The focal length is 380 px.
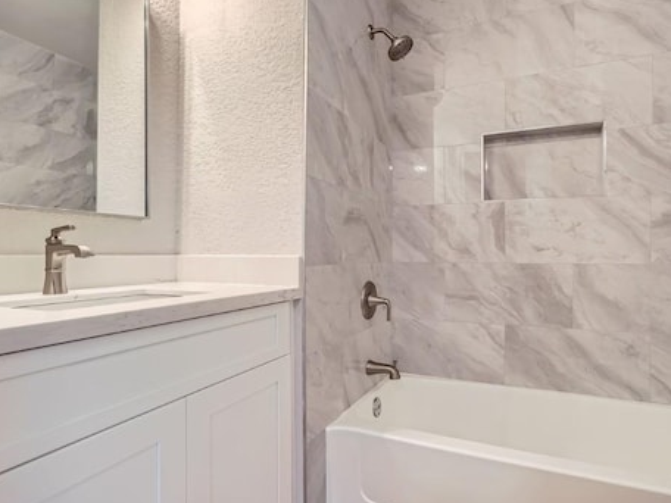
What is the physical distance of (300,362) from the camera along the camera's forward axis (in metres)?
1.32

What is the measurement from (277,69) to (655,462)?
216 cm

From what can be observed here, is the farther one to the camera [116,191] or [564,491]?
[116,191]

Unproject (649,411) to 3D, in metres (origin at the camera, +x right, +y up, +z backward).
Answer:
(1.36, -0.69, -1.47)

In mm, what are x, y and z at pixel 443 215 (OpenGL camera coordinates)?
(587, 192, -1955)

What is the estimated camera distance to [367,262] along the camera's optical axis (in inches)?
71.1

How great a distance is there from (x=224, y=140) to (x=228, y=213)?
0.29 meters

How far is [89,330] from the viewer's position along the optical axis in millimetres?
712

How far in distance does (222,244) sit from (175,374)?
2.26 feet

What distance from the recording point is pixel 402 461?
4.26ft

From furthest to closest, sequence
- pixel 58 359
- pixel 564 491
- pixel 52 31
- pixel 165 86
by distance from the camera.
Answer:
1. pixel 165 86
2. pixel 52 31
3. pixel 564 491
4. pixel 58 359

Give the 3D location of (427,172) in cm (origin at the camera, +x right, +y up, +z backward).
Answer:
(51, 43, -200)

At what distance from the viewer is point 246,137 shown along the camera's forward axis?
57.2 inches

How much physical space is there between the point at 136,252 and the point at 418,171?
4.54 feet

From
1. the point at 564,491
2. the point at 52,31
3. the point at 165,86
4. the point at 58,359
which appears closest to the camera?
the point at 58,359

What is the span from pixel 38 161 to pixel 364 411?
144 cm

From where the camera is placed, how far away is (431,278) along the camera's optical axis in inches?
78.1

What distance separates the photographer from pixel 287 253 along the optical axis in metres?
1.35

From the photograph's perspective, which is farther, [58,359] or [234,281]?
[234,281]

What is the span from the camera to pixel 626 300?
1.55 metres

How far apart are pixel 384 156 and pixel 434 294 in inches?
31.2

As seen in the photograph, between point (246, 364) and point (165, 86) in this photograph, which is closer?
point (246, 364)

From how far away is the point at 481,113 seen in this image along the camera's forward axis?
73.4 inches
